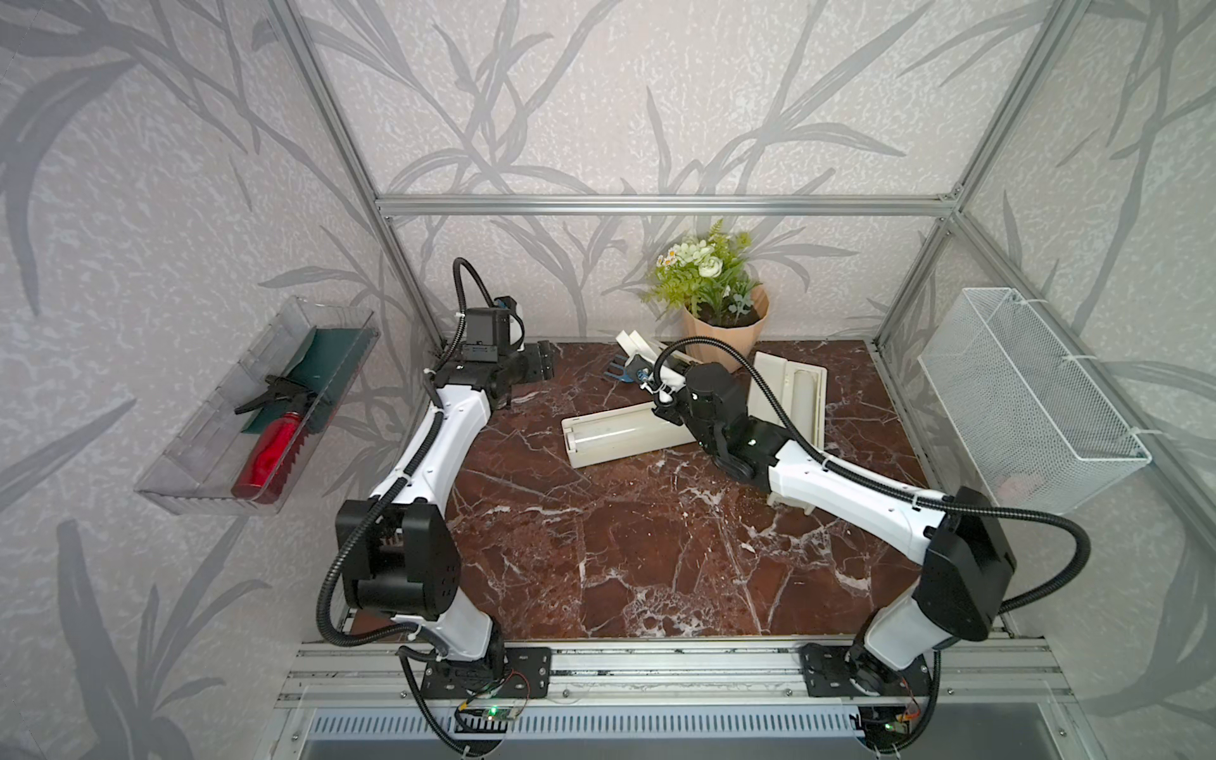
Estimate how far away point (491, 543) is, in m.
0.890
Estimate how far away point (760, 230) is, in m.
1.033
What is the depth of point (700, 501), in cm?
94.7
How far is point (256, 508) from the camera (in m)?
0.559
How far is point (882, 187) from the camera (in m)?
0.958
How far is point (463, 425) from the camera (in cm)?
55.1
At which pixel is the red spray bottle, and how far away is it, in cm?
(263, 470), 57.5 cm
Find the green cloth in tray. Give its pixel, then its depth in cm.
(329, 357), 77.8 cm
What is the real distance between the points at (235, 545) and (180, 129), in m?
0.551
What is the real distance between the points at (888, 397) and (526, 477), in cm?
86.5
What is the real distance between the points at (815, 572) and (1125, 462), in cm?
46.9
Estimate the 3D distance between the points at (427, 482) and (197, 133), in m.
0.560
